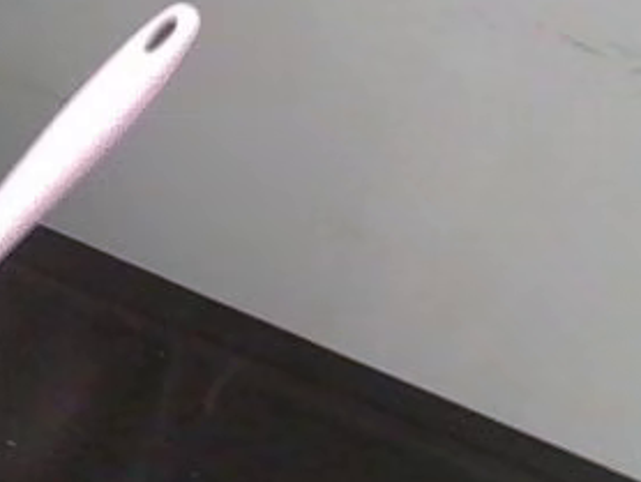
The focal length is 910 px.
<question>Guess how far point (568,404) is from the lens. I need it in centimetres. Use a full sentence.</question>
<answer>The distance from the camera to point (568,404) is 80.9 cm.</answer>
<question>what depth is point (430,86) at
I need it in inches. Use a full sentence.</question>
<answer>The distance from the camera to point (430,86) is 28.2 in.</answer>
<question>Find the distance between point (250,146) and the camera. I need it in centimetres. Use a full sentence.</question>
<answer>Point (250,146) has a depth from the camera of 75.4 cm.</answer>
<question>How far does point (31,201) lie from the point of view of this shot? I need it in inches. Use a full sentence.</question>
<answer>Looking through the camera, point (31,201) is about 8.3 in away.</answer>
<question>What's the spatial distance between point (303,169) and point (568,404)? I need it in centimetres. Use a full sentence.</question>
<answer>Point (303,169) and point (568,404) sit about 29.9 cm from each other.</answer>
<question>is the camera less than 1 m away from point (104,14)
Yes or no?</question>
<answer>Yes</answer>
